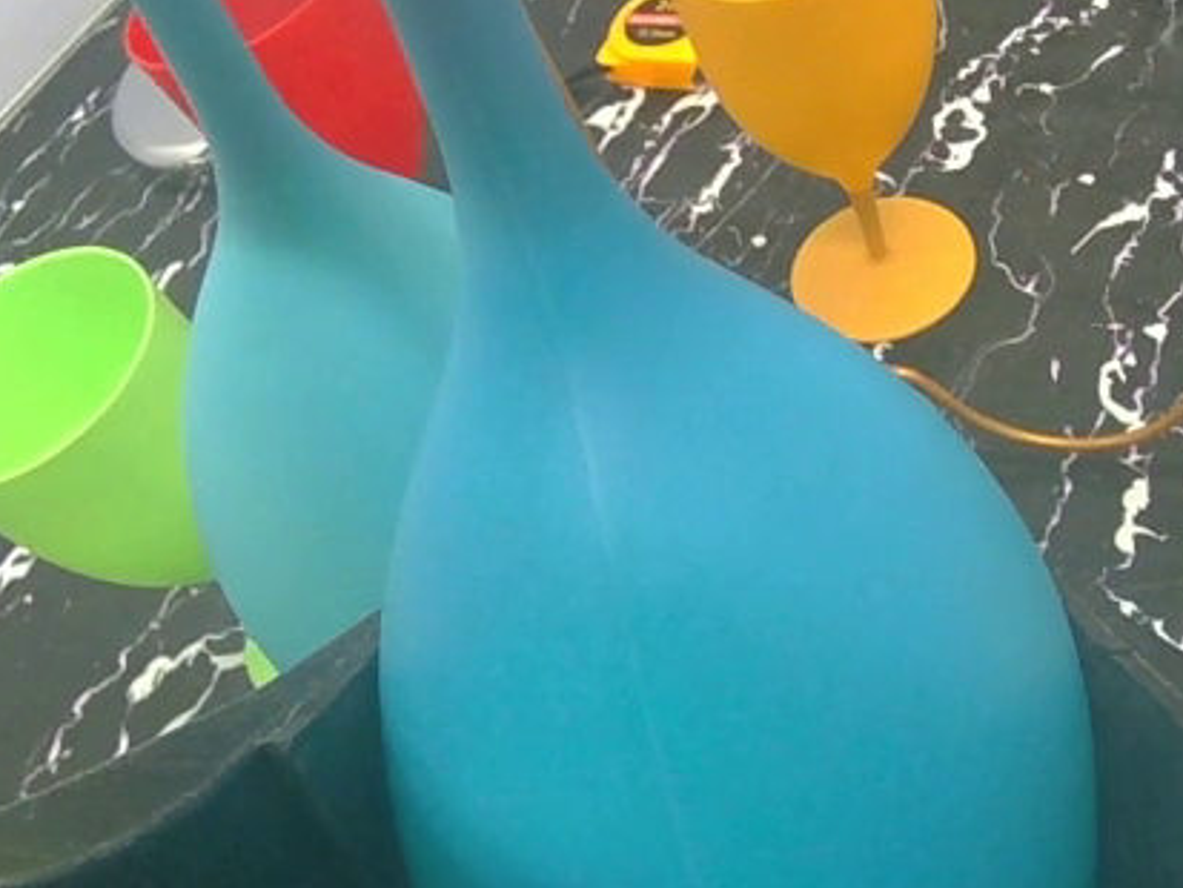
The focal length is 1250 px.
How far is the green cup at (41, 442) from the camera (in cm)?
37.4
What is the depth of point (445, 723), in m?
0.098
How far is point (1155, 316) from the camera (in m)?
0.457
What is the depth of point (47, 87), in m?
0.737
